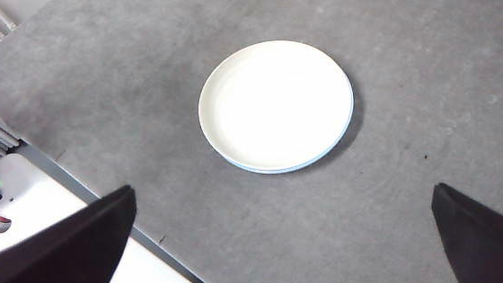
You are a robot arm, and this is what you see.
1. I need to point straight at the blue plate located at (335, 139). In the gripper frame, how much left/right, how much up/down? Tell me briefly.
Go 2.5 inches right and 6.0 inches down.
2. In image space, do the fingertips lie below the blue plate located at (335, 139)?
Yes.
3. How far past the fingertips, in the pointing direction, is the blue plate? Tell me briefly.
The blue plate: 13.5 inches.
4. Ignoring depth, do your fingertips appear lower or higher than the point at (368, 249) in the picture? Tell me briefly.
In the picture, the fingertips appear higher than the point at (368, 249).
